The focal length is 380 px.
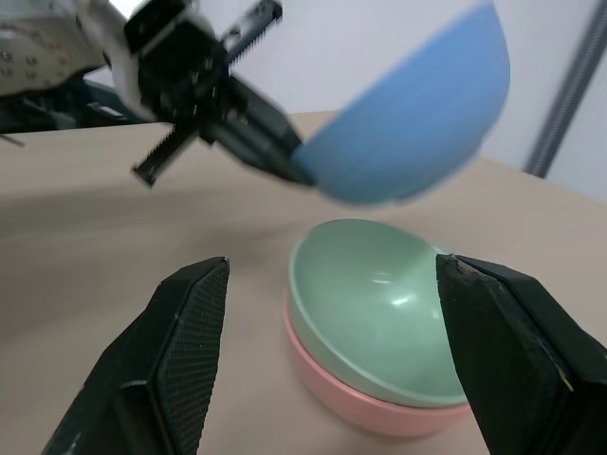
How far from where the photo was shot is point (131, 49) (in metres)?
0.205

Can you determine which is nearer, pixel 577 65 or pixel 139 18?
pixel 139 18

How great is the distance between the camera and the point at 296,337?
8.23 inches

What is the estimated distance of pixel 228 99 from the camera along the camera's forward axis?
8.66 inches

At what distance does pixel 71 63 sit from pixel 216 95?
0.406 feet

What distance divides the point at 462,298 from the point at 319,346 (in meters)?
0.118

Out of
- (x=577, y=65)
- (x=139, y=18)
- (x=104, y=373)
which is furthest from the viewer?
(x=577, y=65)

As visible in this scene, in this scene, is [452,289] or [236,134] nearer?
[452,289]

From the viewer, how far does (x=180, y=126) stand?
240mm

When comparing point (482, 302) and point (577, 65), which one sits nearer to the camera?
point (482, 302)

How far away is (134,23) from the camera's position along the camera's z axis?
19.7 centimetres

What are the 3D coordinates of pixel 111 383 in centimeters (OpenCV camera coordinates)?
(-2.9, 2.4, 5.7)

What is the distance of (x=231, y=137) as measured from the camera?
22.5cm

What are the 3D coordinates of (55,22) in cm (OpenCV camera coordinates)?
(-15.6, -13.2, 23.7)

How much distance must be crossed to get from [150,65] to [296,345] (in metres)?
0.177

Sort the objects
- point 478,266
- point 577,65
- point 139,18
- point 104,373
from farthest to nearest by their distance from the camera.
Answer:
point 577,65
point 139,18
point 478,266
point 104,373

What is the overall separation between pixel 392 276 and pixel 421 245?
3.2cm

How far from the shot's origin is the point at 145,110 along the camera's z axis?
0.239 metres

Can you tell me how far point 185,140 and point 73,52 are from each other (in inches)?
4.02

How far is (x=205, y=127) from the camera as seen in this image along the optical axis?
0.231 m

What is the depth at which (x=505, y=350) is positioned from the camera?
0.066 meters

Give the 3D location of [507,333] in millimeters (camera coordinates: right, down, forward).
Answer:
(37, 19, 65)

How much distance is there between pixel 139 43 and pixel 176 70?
23 millimetres
